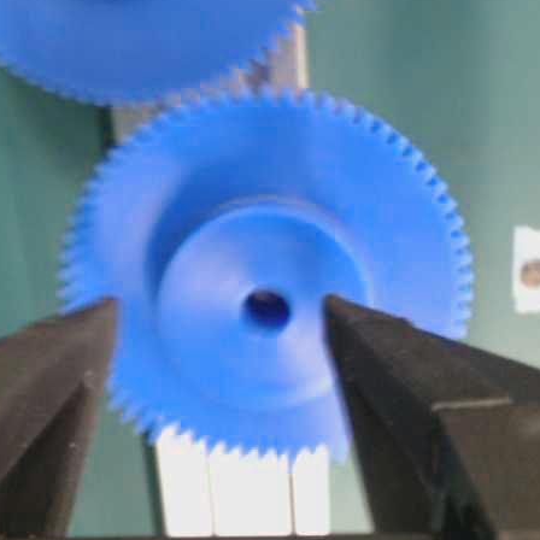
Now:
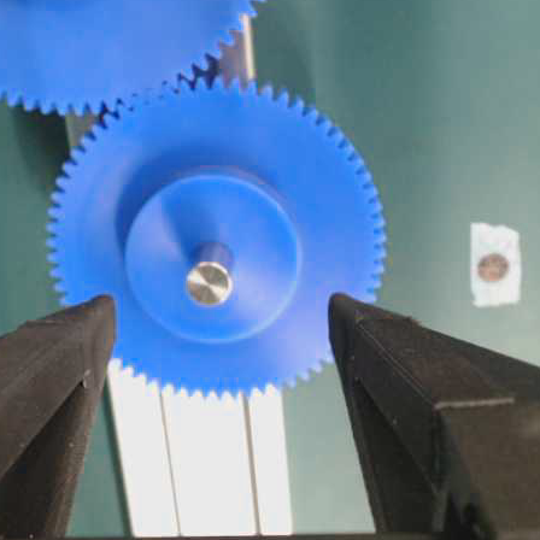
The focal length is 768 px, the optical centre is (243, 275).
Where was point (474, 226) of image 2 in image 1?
[517, 230]
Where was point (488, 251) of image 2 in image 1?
[531, 256]
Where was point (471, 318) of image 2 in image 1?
[512, 327]
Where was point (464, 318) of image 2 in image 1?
[505, 327]
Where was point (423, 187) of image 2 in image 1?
[469, 192]
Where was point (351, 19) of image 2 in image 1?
[404, 21]
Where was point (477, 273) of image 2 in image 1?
[520, 279]
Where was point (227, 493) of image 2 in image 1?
[260, 496]
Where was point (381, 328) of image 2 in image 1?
on the gripper
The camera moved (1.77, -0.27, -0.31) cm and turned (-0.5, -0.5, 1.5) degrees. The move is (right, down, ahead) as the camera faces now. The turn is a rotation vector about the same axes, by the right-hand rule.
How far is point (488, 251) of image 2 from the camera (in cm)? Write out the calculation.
Same point in image 1: (531, 256)
Lens distortion: small
Without the rotation = (531, 256) rotated by (0.5, 0.5, -1.5) degrees = (538, 242)
Disparity in x = 538 - 488 = 50 px
Pixels from centre = 538 - 243 = 295 px
Depth = (focal length * move right - pixels from centre * move ahead) / disparity = (768 * 1.77 - 295 * (-0.31)) / 50 = (1359.36 - (-91.45)) / 50 = 1450.81 / 50 = 29.0 cm
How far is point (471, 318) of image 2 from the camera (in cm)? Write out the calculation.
Same point in image 1: (512, 327)
Lens distortion: small
Without the rotation = (512, 327) rotated by (0.5, 0.5, -1.5) degrees = (521, 313)
Disparity in x = 521 - 471 = 50 px
Pixels from centre = 521 - 243 = 278 px
Depth = (focal length * move right - pixels from centre * move ahead) / disparity = (768 * 1.77 - 278 * (-0.31)) / 50 = (1359.36 - (-86.18)) / 50 = 1445.54 / 50 = 28.9 cm
